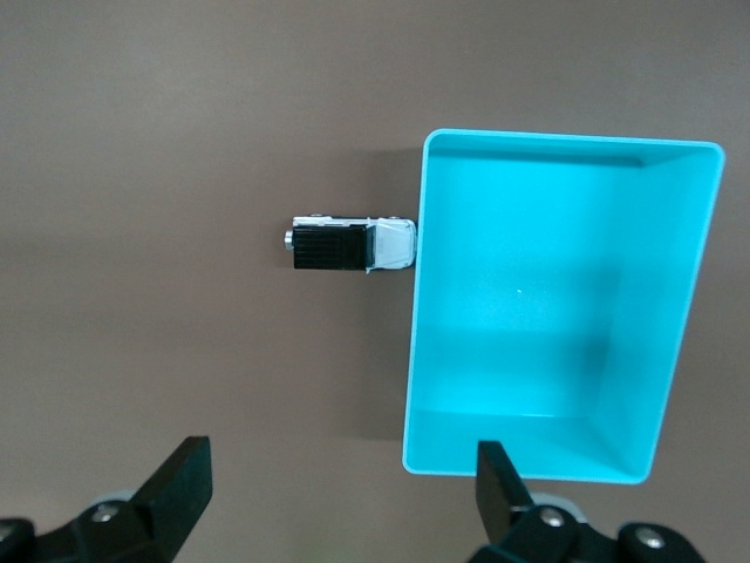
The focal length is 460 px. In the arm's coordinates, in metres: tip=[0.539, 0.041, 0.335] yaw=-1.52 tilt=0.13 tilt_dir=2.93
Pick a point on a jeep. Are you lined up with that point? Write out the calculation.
Jeep: pixel (350, 244)
Spot straight below the gripper: (373, 272)
Offset right in the image ≈ -0.021 m
Offset up in the image ≈ 0.031 m
Image right, in the arm's axes = (cos(yaw), sin(yaw)) = (cos(-1.52), sin(-1.52)) = (0.051, -0.999)
Image up, in the arm's axes = (-sin(yaw), cos(yaw)) = (0.999, 0.051)
Move = offset right × image right + offset up × image up = -0.021 × (0.051, -0.999) + 0.031 × (0.999, 0.051) = (0.030, 0.023) m
New position = tip + move = (0.539, 0.041) + (0.030, 0.023) = (0.569, 0.064) m
Length of the move = √(0.030² + 0.023²) = 0.038 m
Lined up (within 0.02 m)? 0.038 ≥ 0.02, so no
